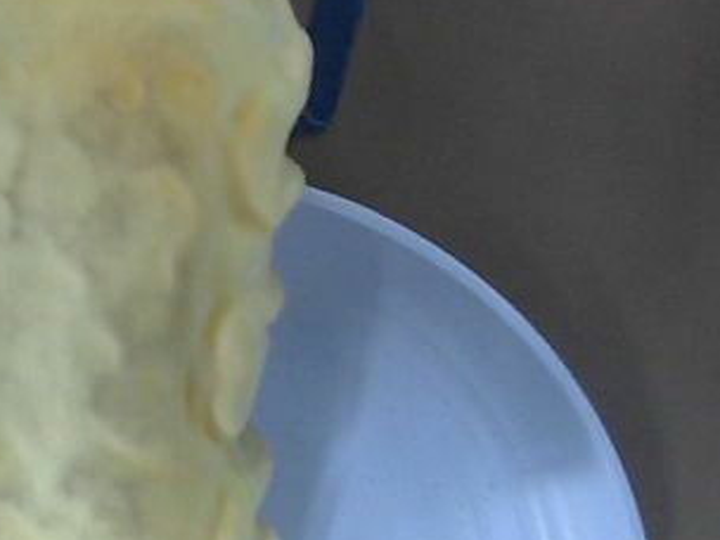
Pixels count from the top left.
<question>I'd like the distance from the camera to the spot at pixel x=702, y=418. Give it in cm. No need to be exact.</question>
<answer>Roughly 25 centimetres from the viewpoint.</answer>
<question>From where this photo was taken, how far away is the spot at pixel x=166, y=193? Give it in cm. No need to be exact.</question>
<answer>Somewhere near 15 centimetres.</answer>
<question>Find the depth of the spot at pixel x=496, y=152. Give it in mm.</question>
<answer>Roughly 234 millimetres.</answer>
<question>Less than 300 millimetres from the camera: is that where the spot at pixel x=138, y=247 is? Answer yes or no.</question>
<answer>yes</answer>
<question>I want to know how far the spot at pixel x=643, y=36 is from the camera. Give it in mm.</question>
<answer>Roughly 238 millimetres.</answer>
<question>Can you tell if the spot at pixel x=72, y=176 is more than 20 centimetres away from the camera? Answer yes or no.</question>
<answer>no</answer>
